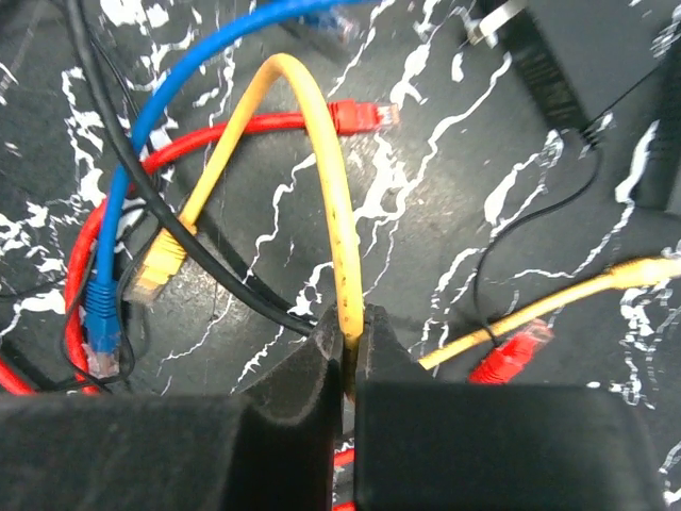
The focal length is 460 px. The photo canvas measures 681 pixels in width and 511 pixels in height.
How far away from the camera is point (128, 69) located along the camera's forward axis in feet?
0.65

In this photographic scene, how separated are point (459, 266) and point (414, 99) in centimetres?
8.3

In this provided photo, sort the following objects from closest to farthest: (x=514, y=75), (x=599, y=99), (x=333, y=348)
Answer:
(x=333, y=348), (x=599, y=99), (x=514, y=75)

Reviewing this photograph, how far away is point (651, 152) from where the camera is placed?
0.732 ft

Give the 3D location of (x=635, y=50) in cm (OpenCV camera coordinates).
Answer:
(12.5, -8.7, 18.5)

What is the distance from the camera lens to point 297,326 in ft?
0.69

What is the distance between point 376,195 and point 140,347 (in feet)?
0.42

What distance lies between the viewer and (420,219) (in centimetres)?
22.1

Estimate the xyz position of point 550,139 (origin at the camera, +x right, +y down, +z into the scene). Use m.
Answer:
(0.104, -0.057, 0.219)

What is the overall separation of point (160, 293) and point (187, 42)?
0.356ft

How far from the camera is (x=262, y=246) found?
0.22 metres

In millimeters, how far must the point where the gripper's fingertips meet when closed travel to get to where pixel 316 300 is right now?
76

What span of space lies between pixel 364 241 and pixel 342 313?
111 mm

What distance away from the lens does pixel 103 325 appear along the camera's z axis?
0.667ft

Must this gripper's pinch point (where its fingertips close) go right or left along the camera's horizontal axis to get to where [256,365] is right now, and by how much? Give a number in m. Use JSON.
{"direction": "left", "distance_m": 0.045}

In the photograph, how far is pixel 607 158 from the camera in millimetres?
224

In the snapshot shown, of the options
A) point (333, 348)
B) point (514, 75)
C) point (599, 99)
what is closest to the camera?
point (333, 348)

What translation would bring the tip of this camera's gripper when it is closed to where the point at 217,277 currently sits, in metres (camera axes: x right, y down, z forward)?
(-0.056, -0.010, 0.047)

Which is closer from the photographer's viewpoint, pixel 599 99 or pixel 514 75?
pixel 599 99

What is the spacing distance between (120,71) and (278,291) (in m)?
0.11

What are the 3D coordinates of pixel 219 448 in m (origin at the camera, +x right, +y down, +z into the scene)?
(-0.009, 0.015, 0.036)

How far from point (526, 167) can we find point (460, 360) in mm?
103

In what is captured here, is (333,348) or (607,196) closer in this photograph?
(333,348)

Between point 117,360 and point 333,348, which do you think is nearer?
point 333,348

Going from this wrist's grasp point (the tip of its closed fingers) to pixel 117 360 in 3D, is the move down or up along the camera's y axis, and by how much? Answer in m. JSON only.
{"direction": "down", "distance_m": 0.029}

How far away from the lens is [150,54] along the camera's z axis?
197mm

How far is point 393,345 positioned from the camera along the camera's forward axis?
0.10 m
